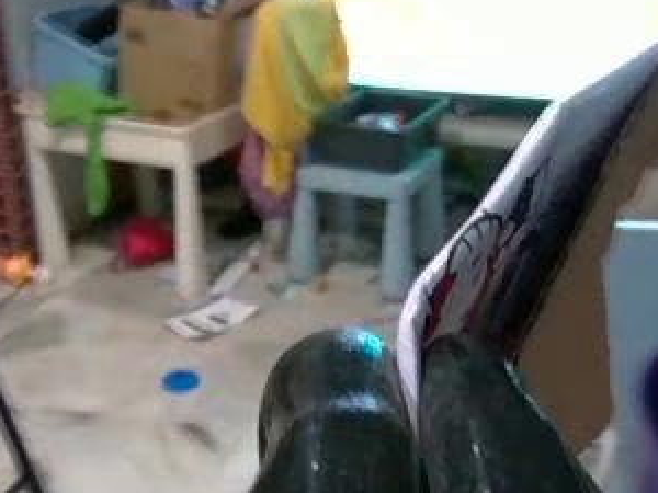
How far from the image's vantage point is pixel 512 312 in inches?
4.22

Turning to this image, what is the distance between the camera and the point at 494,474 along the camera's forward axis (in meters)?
0.065

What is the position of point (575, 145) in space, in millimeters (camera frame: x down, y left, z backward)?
(-11, -28, -101)

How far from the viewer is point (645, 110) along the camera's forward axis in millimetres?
105

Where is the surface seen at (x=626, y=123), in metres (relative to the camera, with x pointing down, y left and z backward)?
(-0.014, -0.034, -0.103)

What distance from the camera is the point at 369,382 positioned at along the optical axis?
0.268ft

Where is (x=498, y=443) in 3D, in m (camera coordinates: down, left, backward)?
(0.015, -0.013, -0.068)

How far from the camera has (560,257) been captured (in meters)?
0.109

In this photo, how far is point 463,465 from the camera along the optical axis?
0.067 metres

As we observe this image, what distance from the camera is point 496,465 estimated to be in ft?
0.217

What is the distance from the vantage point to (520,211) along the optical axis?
102mm

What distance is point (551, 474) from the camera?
66 mm
